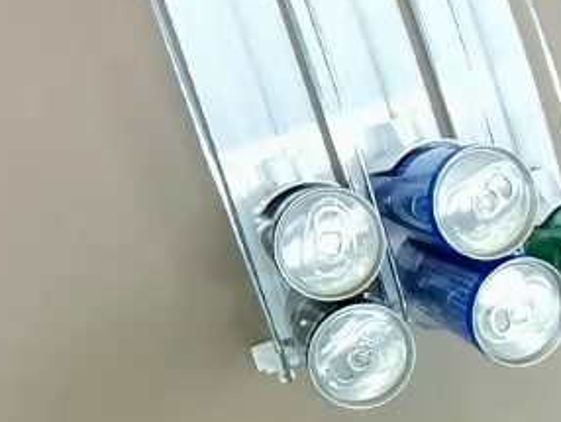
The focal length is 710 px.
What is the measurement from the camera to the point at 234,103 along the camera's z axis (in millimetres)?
431

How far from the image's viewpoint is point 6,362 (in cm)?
43.1

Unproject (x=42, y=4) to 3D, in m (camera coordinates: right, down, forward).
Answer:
(-0.147, -0.134, 0.419)

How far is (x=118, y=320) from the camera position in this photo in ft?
1.44

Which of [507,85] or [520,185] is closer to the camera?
[520,185]

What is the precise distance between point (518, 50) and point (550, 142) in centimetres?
6.4

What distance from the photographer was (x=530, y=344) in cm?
31.9

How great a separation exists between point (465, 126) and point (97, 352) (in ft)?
0.91

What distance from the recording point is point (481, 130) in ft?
1.47

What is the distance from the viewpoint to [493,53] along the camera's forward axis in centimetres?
44.7

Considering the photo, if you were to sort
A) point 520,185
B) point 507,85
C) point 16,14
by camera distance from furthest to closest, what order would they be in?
point 507,85, point 16,14, point 520,185

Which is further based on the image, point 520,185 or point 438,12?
point 438,12

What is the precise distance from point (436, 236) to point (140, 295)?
201 millimetres

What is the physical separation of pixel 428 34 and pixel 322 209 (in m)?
0.18

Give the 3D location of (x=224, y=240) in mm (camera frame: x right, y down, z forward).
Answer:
(-35, 18, 443)

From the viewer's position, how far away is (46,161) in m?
0.43

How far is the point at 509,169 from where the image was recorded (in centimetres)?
31.5

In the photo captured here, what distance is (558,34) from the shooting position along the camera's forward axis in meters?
0.46

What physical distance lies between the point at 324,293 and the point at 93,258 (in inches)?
6.93

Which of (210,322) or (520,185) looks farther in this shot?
(210,322)

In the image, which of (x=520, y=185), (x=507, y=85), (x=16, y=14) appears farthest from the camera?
(x=507, y=85)

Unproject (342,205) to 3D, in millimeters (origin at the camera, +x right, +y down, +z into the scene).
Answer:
(28, -3, 324)

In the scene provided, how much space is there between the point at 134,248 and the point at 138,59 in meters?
0.12
